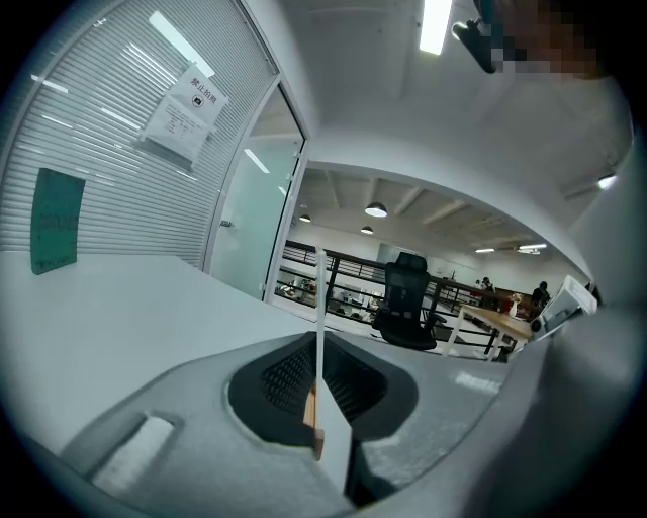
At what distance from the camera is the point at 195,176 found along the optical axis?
25.63 inches

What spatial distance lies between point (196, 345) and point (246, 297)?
264mm

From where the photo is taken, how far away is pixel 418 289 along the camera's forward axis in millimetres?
1467

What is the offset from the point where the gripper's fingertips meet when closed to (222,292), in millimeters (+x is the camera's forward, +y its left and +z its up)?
(318, 317, -61)

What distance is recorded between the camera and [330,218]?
4.714m

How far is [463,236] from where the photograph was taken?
3.938 m

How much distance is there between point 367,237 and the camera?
456.0 cm

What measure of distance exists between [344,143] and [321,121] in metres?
0.537

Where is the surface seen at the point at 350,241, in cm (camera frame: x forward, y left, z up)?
(465.5, -90.4, 47.5)

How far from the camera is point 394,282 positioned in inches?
60.17

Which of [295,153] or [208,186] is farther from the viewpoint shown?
[295,153]

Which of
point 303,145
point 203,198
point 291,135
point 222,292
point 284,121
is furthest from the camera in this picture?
point 303,145

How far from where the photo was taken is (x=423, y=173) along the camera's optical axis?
162.2 centimetres

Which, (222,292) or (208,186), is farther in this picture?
(208,186)

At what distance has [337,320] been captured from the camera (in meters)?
2.084

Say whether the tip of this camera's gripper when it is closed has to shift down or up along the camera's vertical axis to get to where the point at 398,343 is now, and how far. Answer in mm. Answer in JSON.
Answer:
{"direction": "down", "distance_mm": 623}

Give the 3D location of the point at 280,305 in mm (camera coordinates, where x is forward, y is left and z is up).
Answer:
(2051, 568, -681)

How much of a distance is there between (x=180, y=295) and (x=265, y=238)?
1547 millimetres

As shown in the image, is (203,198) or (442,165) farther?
(442,165)

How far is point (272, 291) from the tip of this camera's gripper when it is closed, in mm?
1947

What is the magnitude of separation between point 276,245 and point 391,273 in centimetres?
135.8

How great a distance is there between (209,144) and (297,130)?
1.360m

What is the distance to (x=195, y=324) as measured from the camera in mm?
242

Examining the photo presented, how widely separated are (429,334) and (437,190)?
181.5 cm

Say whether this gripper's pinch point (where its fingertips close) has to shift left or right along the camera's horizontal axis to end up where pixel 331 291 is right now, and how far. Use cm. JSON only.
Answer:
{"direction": "right", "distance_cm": 12.3}

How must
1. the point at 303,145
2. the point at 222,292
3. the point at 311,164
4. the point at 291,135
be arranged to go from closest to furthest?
1. the point at 222,292
2. the point at 291,135
3. the point at 303,145
4. the point at 311,164

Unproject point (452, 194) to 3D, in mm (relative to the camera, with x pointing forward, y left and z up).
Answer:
(1634, -1805, 852)
